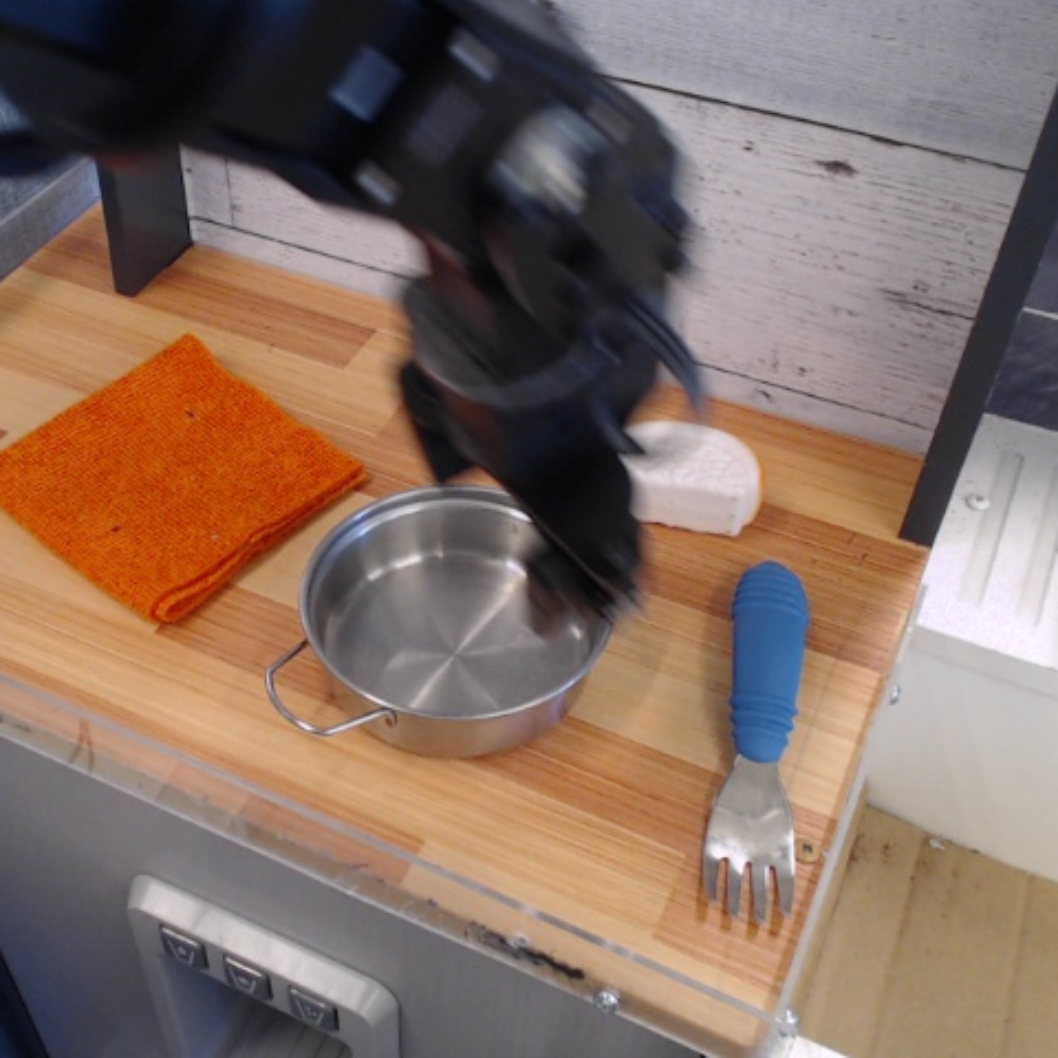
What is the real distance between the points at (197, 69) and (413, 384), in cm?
20.1
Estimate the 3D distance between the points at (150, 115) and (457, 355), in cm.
13.0
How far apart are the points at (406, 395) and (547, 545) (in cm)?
5.8
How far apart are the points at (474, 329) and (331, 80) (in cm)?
9.2
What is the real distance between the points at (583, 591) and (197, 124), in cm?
19.2
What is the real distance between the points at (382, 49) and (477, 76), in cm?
1.5
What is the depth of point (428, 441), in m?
0.369
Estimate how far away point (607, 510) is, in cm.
30.7
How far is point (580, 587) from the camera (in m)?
0.322
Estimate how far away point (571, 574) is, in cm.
31.7
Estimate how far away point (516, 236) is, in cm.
22.4
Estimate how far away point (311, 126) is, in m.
0.185
